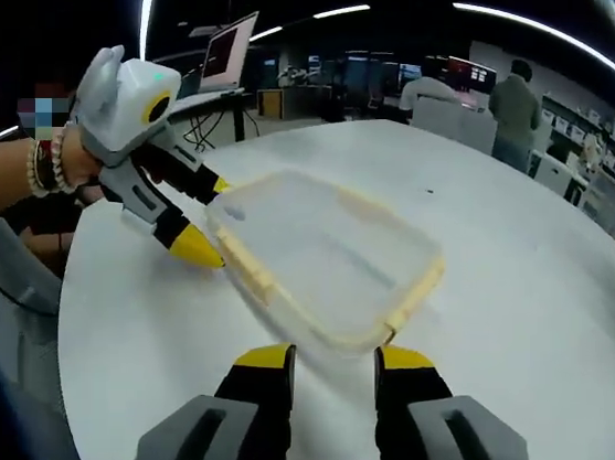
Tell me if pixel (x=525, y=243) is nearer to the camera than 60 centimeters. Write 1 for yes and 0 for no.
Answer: 1
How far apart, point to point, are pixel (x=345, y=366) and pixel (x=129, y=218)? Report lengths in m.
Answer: Somewhere around 0.193 meters.
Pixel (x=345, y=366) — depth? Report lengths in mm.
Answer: That's 145 millimeters.
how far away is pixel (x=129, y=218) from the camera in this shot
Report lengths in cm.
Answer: Pixel (x=129, y=218) sits about 13.9 centimeters away.
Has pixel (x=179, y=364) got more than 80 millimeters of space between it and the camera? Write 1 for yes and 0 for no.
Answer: 1
